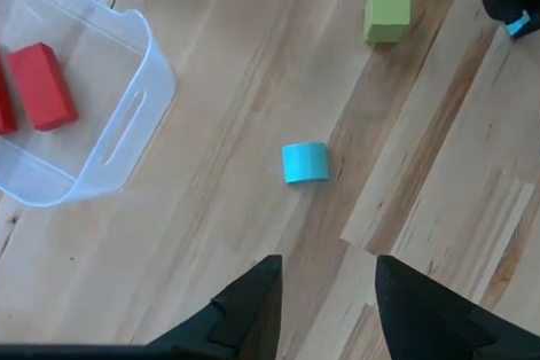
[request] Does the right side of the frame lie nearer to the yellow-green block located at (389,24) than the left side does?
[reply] yes
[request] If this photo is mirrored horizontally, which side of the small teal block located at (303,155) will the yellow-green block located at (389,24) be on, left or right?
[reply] left
